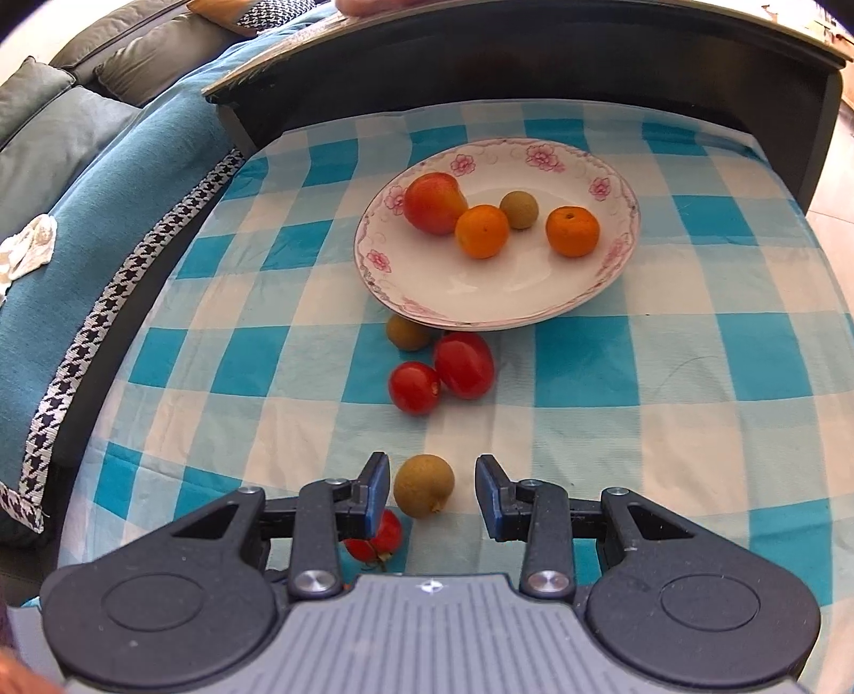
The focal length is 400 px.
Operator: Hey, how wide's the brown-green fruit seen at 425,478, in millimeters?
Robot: 26
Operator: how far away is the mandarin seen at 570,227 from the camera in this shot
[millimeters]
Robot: 211
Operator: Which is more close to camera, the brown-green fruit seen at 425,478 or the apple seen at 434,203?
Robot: brown-green fruit
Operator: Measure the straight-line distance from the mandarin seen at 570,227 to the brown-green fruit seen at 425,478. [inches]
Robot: 6.3
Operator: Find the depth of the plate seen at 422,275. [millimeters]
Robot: 252
